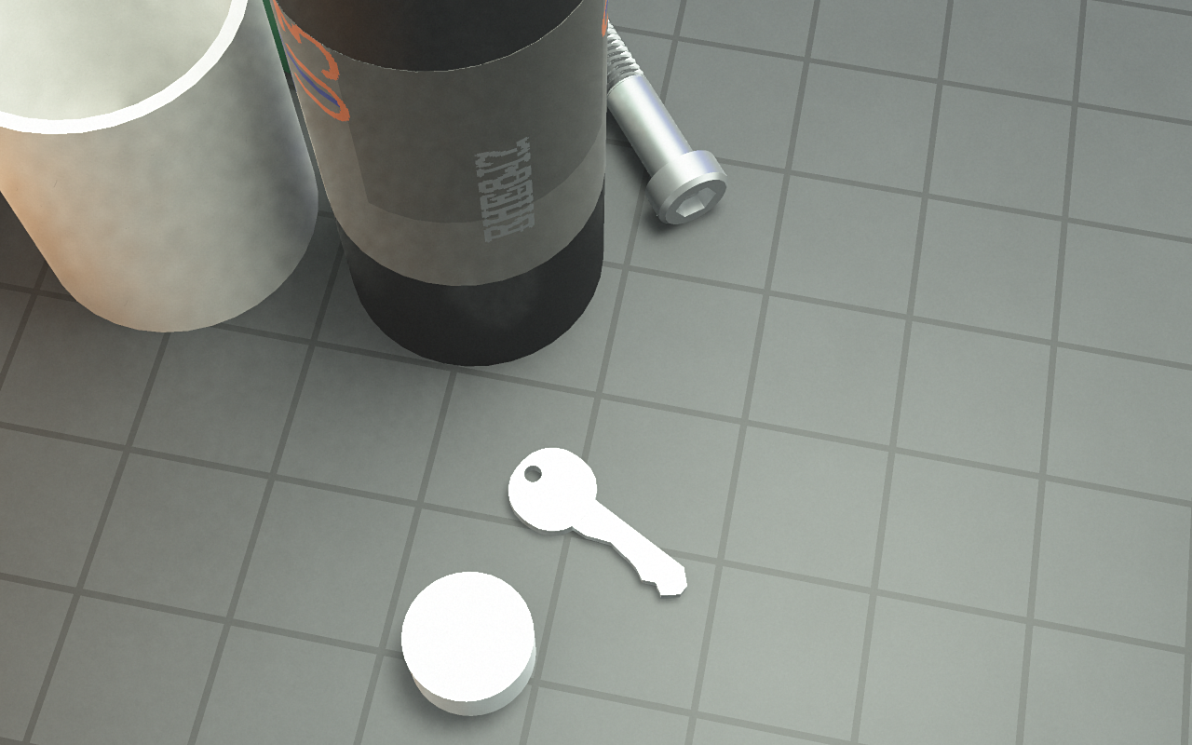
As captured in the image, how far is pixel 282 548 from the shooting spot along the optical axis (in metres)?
0.342

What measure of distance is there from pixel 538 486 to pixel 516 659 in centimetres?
4.3

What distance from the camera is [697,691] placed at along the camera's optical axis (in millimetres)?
330

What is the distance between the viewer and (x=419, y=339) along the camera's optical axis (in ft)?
1.157

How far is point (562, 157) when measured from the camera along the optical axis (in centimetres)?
29.6

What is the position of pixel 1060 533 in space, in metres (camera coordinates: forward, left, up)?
(0.344, -0.102, -0.035)

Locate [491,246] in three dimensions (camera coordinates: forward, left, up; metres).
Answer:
(0.311, 0.021, 0.025)

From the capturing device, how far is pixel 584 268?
1.140ft

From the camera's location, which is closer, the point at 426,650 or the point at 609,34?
the point at 426,650

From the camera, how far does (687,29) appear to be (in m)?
0.400

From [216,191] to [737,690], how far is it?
14.9cm

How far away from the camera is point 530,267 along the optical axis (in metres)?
0.325

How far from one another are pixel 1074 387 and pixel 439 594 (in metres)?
0.152

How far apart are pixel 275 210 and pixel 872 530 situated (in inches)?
5.86

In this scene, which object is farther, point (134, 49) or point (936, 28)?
point (936, 28)

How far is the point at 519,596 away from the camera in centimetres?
32.4

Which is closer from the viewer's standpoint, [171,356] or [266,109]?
[266,109]

